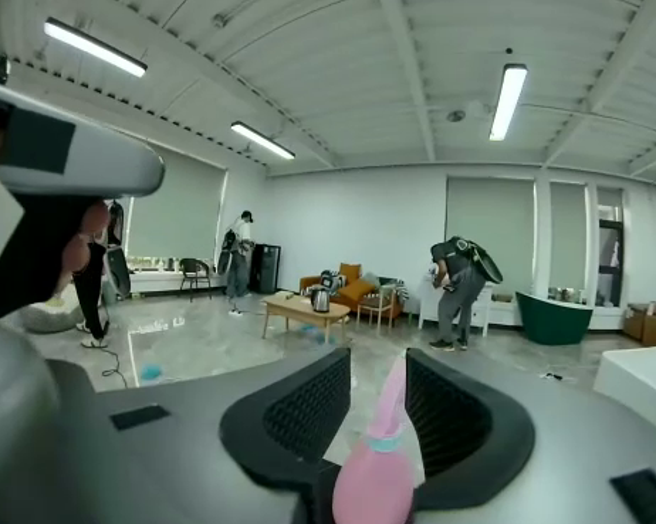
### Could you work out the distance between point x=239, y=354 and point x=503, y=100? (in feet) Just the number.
11.1

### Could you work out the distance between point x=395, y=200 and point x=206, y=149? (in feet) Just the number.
12.1

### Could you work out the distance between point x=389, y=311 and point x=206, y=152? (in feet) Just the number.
14.0

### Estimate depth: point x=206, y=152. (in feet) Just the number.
12.1

